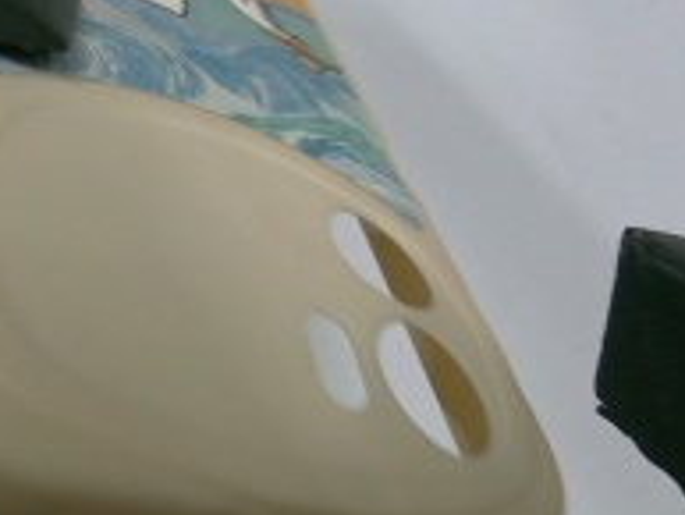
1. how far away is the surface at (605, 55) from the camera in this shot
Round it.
0.27 m
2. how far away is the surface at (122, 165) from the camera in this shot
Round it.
0.08 m
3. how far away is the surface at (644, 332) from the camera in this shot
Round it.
0.09 m
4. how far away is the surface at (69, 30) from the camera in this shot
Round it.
0.08 m
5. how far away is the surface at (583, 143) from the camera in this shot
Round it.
0.27 m
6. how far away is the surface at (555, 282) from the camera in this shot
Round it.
0.26 m
